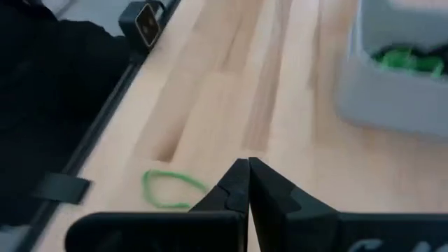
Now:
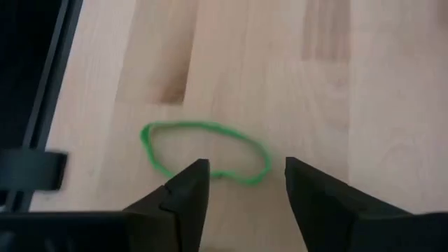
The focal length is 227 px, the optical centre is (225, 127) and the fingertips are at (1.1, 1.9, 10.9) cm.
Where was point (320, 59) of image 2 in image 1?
[251, 148]
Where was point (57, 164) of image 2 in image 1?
[83, 187]
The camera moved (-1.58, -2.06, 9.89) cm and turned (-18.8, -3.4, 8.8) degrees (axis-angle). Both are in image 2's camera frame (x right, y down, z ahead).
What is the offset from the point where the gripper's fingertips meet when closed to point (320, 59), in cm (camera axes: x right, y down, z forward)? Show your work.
Same point in image 1: (251, 148)
Lens distortion: small
Corrected for the turn = (251, 148) rotated by (18.8, 3.4, -8.8) degrees = (263, 67)
Disparity in x = 263 − 320 = -57 px
Pixels from centre = 263 − 225 = 38 px
Depth = (focal length × move right − pixels from centre × move ahead) ÷ disparity = (227 × (-1.58) − 38 × 9.89) ÷ (-57) = (-358.66 − 375.82) ÷ (-57) = -734.48 ÷ (-57) = 12.9 cm
Right of the camera = (x − centre x) × depth ÷ focal length = (320 − 225) × 12.9 ÷ 227 = 5.4 cm
Down from the camera = (y − centre y) × depth ÷ focal length = (59 − 127) × 12.9 ÷ 227 = -3.9 cm
From the fingertips = (right, down, depth) − fingertips = (5.4, -3.9, 12.9) − (1.1, 1.9, 10.9) = (4.3, -5.8, 2.0) cm
Between the fingers? no
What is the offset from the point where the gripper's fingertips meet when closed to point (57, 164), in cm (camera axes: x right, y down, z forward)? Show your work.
Same point in image 1: (83, 187)
Lens distortion: small
Corrected for the turn = (83, 187) rotated by (18.8, 3.4, -8.8) degrees = (111, 129)
Disparity in x = 111 − 57 = 54 px
Pixels from centre = 111 − 225 = -114 px
Depth = (focal length × move right − pixels from centre × move ahead) ÷ disparity = (227 × (-1.58) − (-114) × 9.89) ÷ 54 = (-358.66 − (-1127.46)) ÷ 54 = 768.8 ÷ 54 = 14.2 cm
Right of the camera = (x − centre x) × depth ÷ focal length = (57 − 225) × 14.2 ÷ 227 = -10.5 cm
Down from the camera = (y − centre y) × depth ÷ focal length = (164 − 127) × 14.2 ÷ 227 = 2.3 cm
From the fingertips = (right, down, depth) − fingertips = (-10.5, 2.3, 14.2) − (1.1, 1.9, 10.9) = (-11.6, 0.4, 3.3) cm
Between the fingers? no
